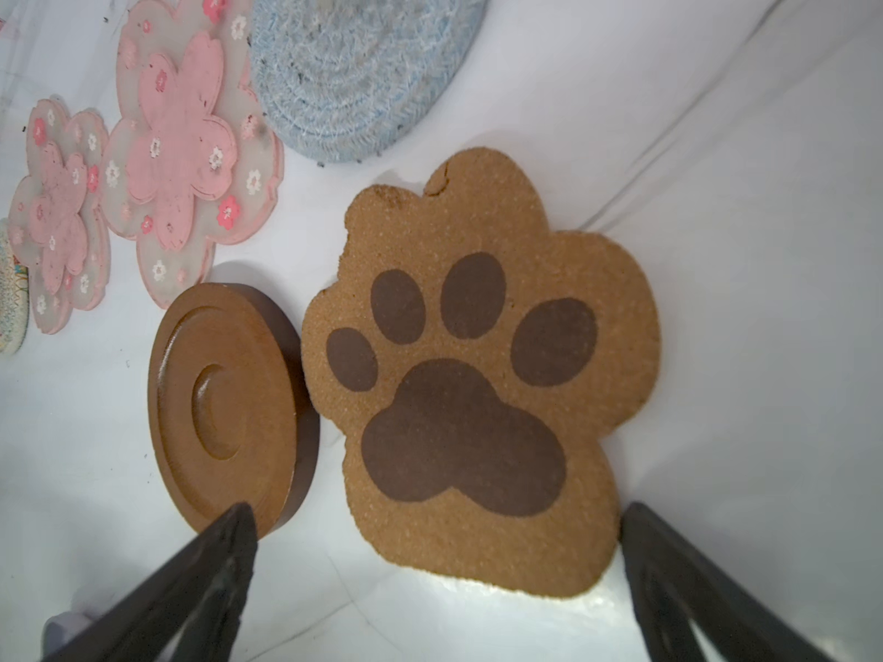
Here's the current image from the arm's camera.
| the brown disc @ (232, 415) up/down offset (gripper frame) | Down 2.4 cm |
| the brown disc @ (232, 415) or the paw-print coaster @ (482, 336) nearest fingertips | The paw-print coaster |
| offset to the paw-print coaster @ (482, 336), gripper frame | Right 1.6 cm; up 3.3 cm; forward 3.2 cm |
